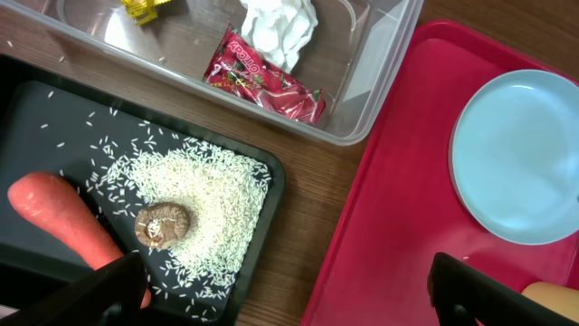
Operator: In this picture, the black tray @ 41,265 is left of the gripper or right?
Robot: Left, judging by the image.
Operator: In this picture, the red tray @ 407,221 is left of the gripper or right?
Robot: Right, judging by the image.
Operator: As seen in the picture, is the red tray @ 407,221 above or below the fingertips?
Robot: In the picture, the red tray @ 407,221 is above the fingertips.
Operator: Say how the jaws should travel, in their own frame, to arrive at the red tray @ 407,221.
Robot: In the gripper frame, the offset from the fingertips to the red tray @ 407,221 is 12.6 cm right, 12.0 cm down and 18.3 cm forward.
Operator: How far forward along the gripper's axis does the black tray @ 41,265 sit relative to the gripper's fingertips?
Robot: Roughly 12.5 cm ahead of the tips.
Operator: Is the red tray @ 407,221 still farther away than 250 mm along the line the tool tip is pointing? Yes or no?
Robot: no
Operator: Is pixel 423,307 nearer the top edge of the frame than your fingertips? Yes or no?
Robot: No.
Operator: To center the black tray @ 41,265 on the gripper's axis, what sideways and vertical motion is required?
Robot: The gripper should go 22.5 cm left and 12.7 cm down.
